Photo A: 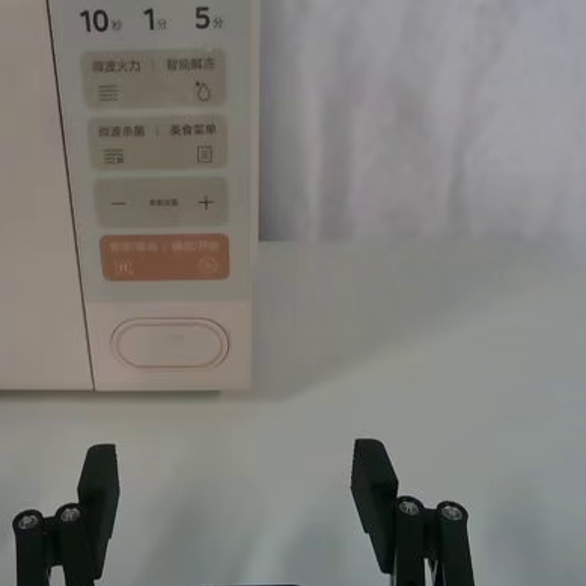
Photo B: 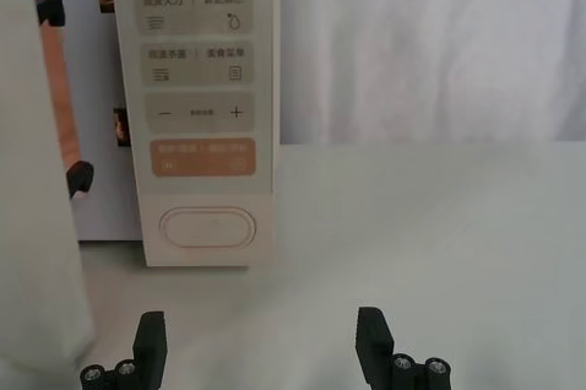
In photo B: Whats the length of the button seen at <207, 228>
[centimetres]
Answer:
I'd put the button seen at <207, 228> at 5.8 cm.
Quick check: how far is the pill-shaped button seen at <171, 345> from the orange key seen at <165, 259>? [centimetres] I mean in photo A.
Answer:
Looks like 4.7 cm.
